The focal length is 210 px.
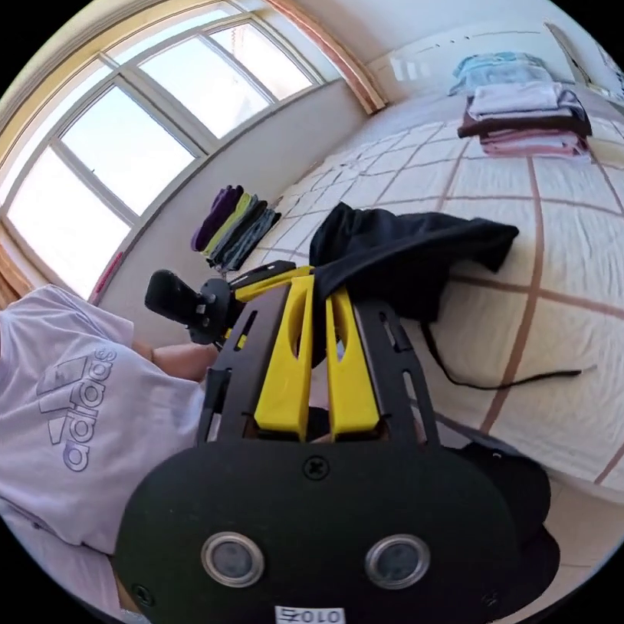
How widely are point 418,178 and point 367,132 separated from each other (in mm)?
1148

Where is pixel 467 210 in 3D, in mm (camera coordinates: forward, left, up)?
(290, -270, 178)

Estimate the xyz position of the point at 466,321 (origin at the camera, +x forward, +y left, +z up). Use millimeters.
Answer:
(218, -186, -12)

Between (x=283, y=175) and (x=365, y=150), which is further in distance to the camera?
(x=283, y=175)

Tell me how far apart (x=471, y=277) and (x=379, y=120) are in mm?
1771

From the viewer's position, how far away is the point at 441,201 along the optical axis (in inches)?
13.59

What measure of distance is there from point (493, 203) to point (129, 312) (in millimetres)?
1714

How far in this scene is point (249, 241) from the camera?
941 millimetres

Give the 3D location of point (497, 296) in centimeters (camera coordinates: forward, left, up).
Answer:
(19.8, -22.3, 1.8)

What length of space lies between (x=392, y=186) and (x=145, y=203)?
156.0 centimetres

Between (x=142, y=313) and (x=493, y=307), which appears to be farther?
(x=142, y=313)

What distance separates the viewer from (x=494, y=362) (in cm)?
17.8

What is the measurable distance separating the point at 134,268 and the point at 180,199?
50.8 centimetres

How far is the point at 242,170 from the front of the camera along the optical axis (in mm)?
1176

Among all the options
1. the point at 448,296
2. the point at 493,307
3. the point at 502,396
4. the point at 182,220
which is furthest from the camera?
the point at 182,220

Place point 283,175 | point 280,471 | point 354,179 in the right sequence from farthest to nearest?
point 283,175
point 354,179
point 280,471

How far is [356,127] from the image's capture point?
1481 mm

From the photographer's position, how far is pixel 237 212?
88.6 cm

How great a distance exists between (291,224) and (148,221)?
3.181 feet

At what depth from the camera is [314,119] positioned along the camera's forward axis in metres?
1.293

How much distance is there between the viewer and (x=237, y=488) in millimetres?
40

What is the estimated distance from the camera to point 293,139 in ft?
4.160

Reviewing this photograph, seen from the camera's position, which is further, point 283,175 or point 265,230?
point 283,175
